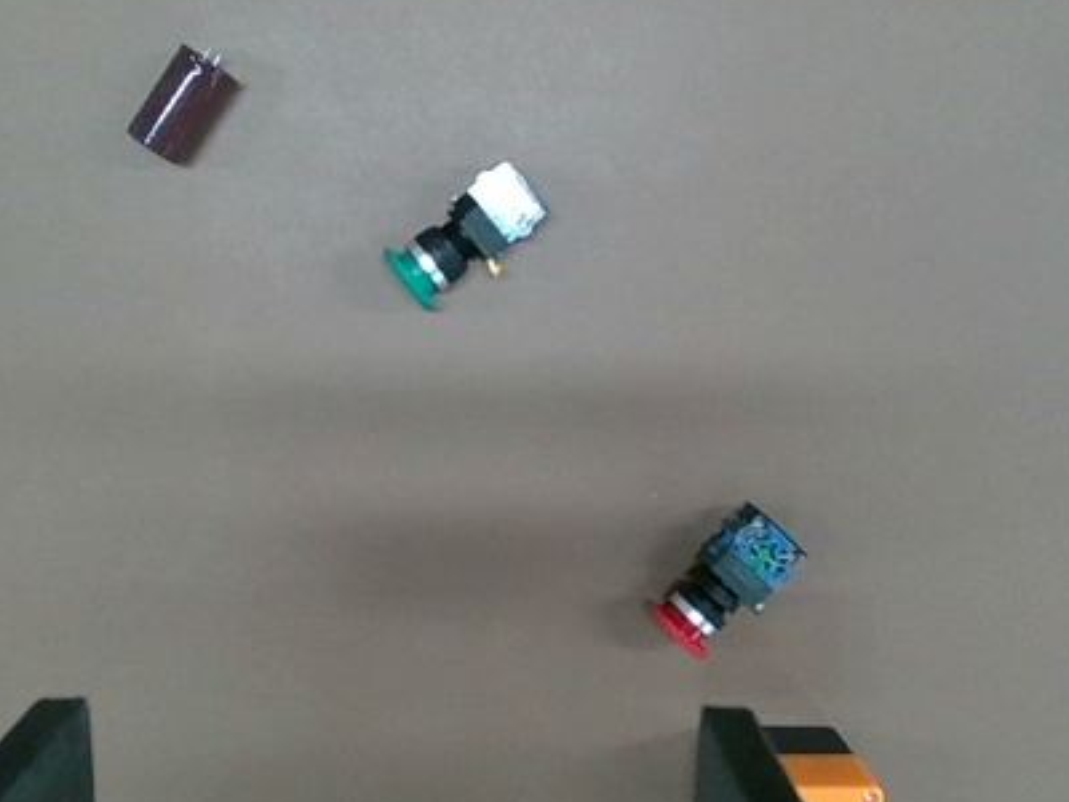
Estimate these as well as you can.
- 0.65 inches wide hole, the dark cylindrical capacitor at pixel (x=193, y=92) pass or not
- no
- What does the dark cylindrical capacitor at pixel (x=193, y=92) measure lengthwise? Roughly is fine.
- 2 inches
